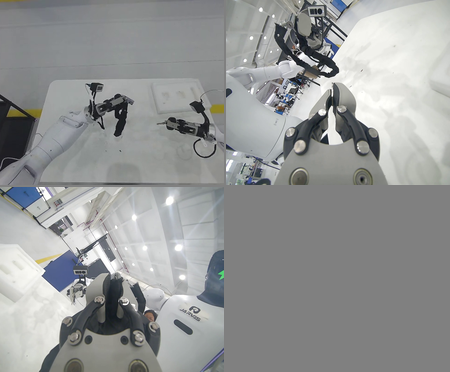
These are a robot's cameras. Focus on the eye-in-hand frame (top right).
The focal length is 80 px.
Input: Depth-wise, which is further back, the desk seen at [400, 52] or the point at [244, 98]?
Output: the point at [244, 98]
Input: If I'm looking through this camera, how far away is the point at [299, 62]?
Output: 281 mm
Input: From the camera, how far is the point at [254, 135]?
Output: 312 mm
